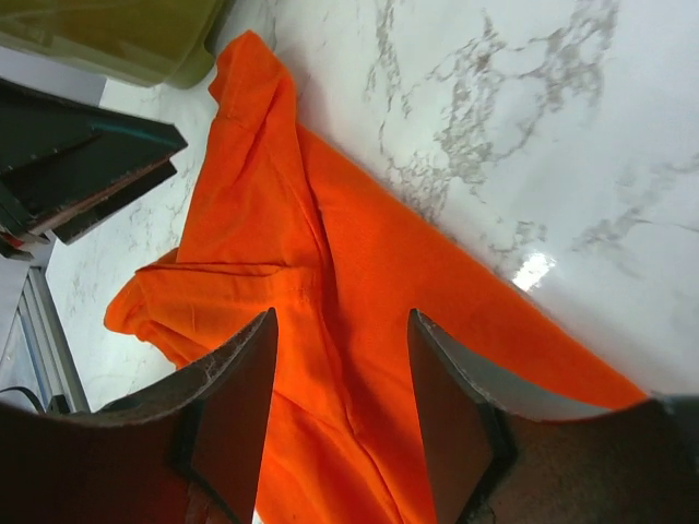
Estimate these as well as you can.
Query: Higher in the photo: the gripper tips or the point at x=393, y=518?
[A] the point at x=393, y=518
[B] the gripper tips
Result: B
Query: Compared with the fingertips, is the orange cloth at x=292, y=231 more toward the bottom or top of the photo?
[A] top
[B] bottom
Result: A
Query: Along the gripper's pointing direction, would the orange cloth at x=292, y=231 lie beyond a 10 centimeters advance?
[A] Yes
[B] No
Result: B
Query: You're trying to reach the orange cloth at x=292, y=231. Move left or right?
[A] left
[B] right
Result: A
